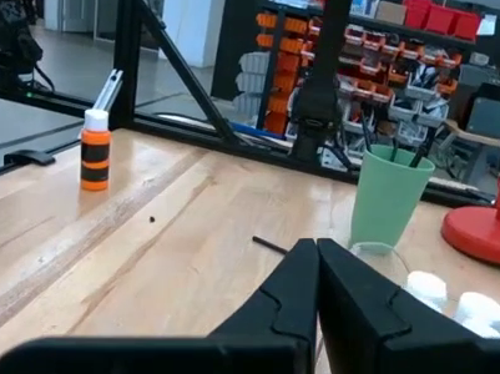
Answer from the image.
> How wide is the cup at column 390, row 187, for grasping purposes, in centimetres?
7.2
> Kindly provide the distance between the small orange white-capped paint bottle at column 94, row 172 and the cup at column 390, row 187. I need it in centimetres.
36.6
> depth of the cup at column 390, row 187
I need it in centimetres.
47.4
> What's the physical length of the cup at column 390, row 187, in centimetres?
12.3
